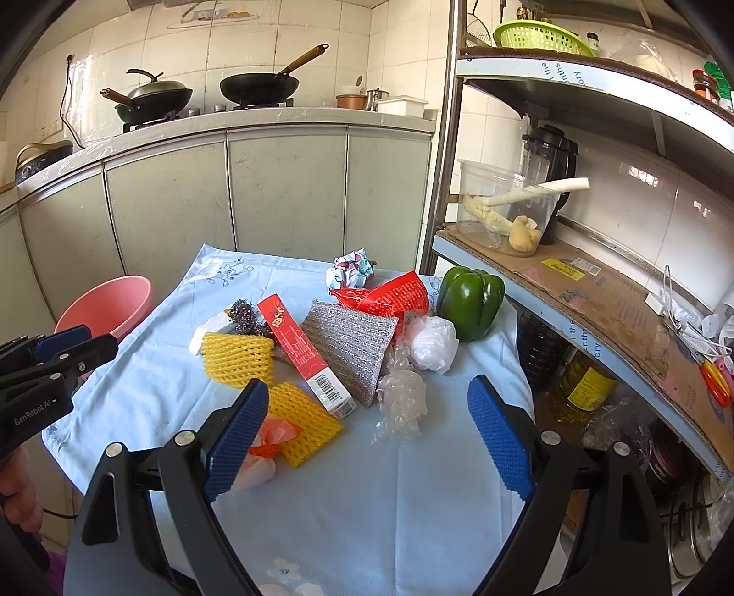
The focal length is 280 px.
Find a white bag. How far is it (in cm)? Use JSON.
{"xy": [433, 340], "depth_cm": 27.4}
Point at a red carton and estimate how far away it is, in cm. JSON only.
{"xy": [304, 350], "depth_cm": 24.1}
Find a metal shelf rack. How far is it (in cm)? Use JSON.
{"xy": [538, 304], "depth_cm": 40.6}
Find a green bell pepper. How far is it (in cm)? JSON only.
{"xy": [472, 300], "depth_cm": 30.5}
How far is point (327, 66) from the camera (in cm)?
105.2
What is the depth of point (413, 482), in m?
0.190
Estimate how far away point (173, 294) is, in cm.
36.7
